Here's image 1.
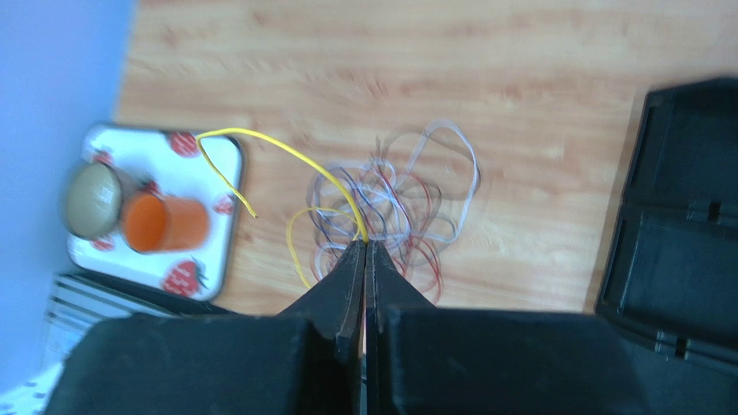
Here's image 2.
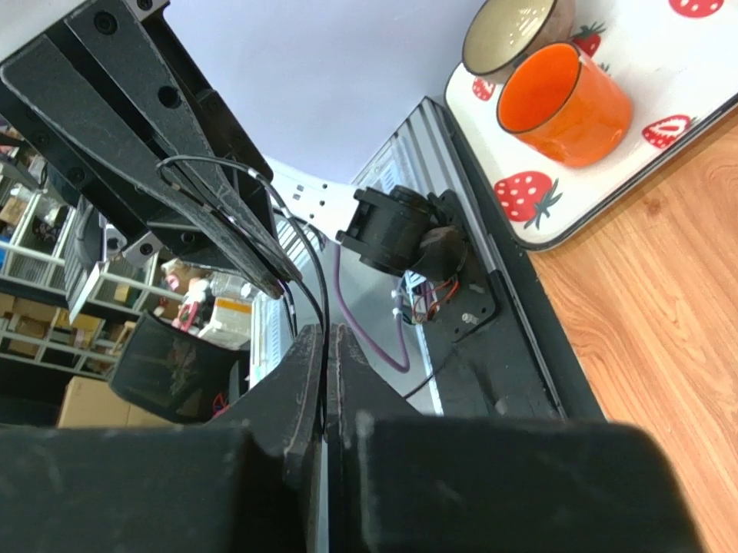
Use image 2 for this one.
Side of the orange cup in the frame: right.
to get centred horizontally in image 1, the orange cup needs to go right.
